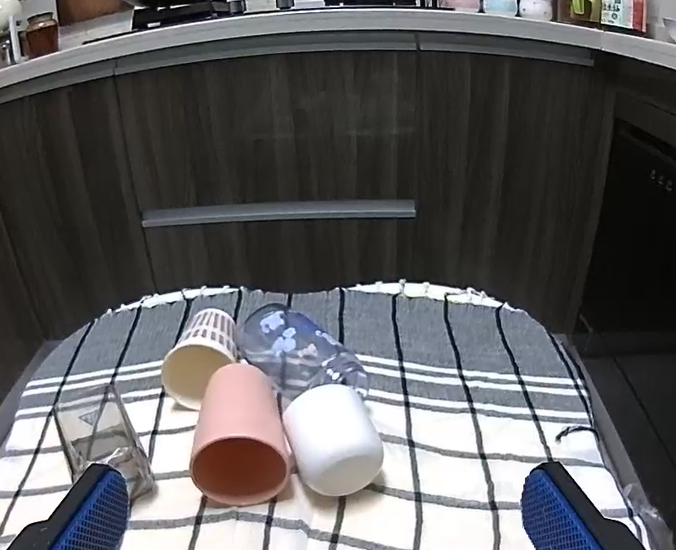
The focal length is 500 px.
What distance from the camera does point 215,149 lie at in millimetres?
973

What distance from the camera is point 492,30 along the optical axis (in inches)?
32.50

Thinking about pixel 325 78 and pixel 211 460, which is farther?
pixel 325 78

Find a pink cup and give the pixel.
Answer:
(240,440)

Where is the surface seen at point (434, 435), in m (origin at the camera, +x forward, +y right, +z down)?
(0.413, 0.084, 0.137)

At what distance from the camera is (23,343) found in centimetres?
111.3

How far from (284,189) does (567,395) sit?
72.3 cm

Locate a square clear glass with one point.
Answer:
(99, 435)

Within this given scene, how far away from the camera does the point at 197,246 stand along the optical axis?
1.077 metres

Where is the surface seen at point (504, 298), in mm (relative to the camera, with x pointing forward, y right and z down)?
(1124, 385, 50)

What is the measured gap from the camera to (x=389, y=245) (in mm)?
1071

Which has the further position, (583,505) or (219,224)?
(219,224)

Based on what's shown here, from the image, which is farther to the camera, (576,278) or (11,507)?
(576,278)

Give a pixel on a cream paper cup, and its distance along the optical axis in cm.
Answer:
[199, 359], 43.0 cm

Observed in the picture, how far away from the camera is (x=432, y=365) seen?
19.52 inches

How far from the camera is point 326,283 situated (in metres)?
1.116

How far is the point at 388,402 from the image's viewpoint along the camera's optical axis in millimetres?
454

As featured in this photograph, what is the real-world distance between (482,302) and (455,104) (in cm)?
49.2

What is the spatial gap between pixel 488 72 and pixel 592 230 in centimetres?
41.3

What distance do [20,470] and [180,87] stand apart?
2.515ft

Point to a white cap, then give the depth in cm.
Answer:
[317, 410], 36.2 cm
